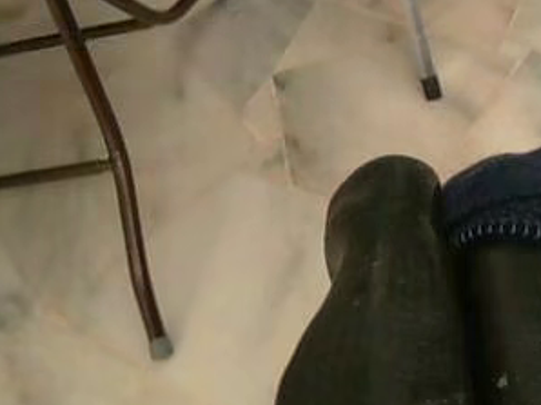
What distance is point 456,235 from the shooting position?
0.243ft

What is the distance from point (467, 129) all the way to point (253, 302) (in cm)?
34.1

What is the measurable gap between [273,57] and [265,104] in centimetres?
9.0

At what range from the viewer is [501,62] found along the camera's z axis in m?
0.942

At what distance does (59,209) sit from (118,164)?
0.236 meters

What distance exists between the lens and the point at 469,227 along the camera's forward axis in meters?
0.074

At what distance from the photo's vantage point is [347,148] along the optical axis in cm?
95.1

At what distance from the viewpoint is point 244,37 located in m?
1.122

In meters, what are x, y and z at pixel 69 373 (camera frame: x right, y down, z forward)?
(-0.230, 0.199, 0.916)

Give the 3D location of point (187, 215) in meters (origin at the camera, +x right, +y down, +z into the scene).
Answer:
(-0.103, 0.015, 0.977)

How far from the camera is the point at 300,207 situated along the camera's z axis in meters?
0.924

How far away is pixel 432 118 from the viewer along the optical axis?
3.055 feet

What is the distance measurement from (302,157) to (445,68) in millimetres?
231

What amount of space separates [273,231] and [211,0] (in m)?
0.461

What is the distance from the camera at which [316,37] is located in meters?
1.074

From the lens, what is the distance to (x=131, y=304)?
934 mm

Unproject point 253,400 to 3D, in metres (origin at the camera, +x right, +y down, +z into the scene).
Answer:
(-0.016, 0.215, 0.821)
